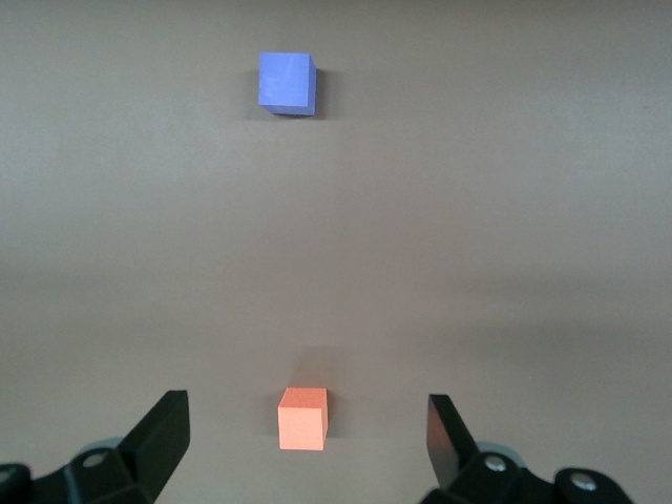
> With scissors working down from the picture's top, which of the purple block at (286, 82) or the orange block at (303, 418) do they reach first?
the purple block
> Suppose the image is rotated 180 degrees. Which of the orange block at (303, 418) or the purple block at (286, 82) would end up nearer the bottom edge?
the purple block
